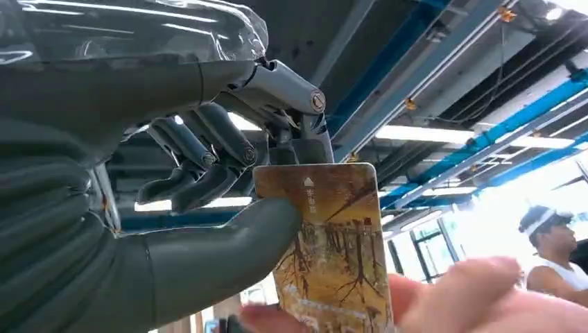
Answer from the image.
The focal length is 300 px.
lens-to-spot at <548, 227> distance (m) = 1.5
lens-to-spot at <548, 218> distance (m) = 1.5
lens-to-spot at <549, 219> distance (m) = 1.5
